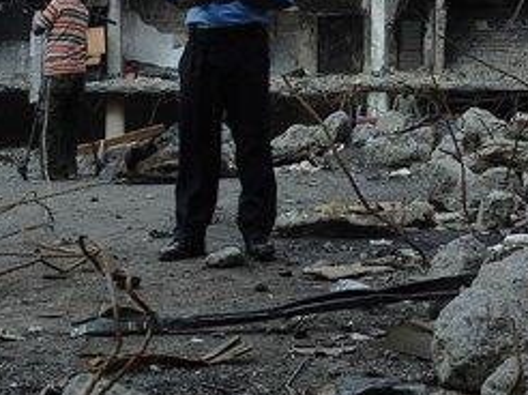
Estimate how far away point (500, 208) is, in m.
6.445
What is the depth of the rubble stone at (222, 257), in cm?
519.5
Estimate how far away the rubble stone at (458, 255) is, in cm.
444.5
